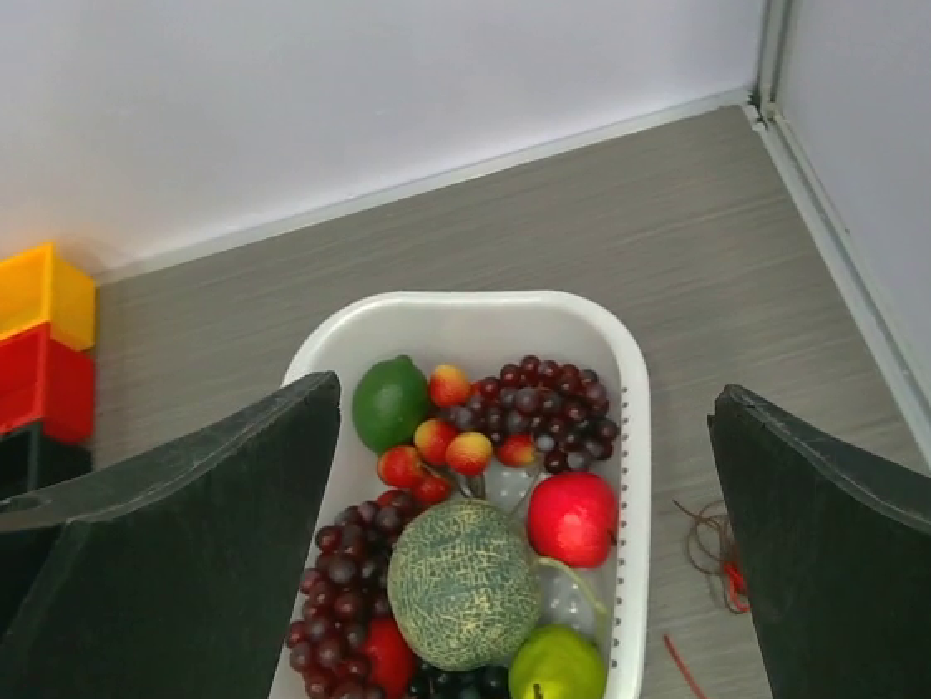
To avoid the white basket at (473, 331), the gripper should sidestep right.
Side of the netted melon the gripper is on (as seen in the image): right
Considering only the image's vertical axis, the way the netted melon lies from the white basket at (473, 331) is down.
